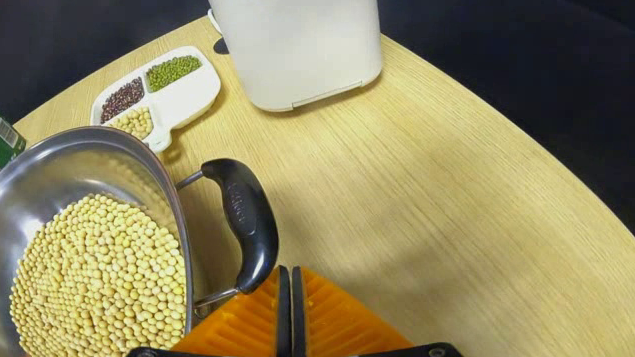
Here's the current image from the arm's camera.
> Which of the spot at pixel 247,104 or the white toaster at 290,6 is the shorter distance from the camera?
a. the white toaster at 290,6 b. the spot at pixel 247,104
a. the white toaster at 290,6
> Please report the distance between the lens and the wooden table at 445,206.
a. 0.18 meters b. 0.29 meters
a. 0.18 meters
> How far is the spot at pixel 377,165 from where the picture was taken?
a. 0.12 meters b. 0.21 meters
b. 0.21 meters
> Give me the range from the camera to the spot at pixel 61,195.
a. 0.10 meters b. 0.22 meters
b. 0.22 meters
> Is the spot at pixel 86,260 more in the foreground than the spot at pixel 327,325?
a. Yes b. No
b. No
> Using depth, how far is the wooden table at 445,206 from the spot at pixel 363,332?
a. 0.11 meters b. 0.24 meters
a. 0.11 meters
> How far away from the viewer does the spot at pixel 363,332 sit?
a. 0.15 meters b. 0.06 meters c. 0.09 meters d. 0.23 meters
c. 0.09 meters
